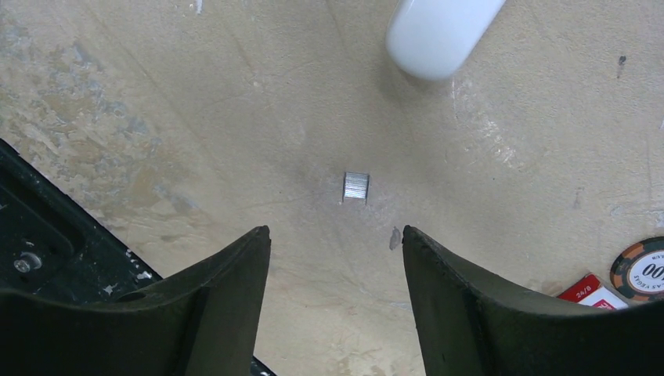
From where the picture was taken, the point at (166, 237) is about 207 mm away.
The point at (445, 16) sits 103 mm from the camera.
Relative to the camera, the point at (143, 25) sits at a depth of 154 mm.
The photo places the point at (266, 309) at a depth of 223 mm.
